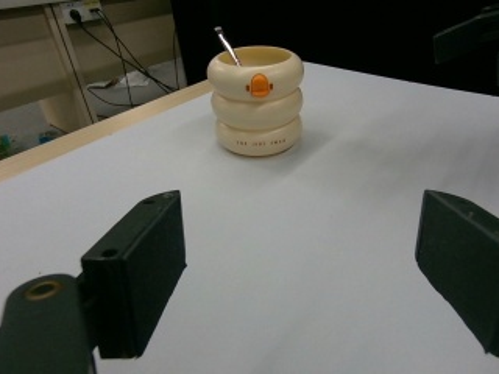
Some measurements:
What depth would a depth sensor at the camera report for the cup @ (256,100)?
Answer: 13.1 inches
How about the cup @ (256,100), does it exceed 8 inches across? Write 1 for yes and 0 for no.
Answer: 0
